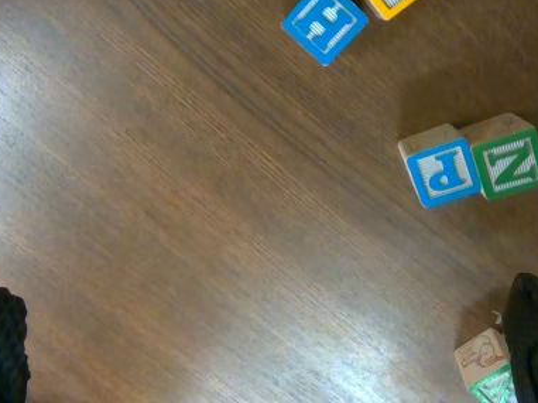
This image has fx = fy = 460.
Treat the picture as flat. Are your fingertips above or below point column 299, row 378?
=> above
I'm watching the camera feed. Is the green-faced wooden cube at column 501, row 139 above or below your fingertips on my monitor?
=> above
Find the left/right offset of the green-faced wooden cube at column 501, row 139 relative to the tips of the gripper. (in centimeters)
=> right: 12.0 cm
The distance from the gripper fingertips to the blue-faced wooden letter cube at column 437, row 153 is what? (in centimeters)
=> 16.2 cm
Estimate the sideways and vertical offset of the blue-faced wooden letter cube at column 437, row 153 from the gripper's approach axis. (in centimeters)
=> right: 9.1 cm and down: 2.8 cm
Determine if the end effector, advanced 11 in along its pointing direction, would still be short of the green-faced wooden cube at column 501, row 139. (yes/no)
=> no
